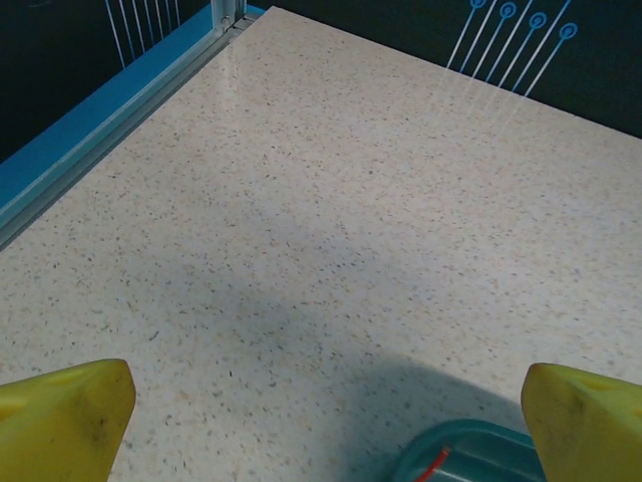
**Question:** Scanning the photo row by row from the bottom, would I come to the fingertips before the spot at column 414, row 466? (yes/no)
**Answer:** No

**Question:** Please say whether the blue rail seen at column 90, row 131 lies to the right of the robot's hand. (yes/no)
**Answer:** No

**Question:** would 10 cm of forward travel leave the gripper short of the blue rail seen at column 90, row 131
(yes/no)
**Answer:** Yes

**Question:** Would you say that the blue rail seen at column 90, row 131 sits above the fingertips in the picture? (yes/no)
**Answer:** Yes

